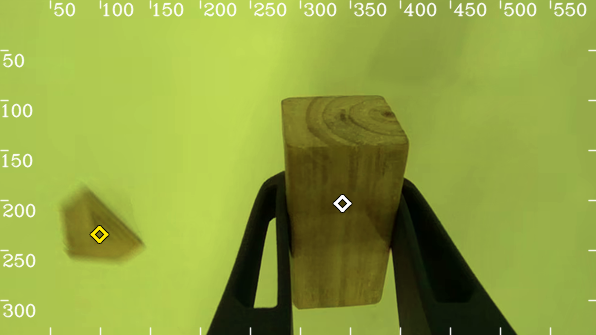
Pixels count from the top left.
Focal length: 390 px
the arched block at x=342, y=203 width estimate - 28 millimetres
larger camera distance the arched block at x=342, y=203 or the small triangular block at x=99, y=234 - the small triangular block
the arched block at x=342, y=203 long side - 63 millimetres
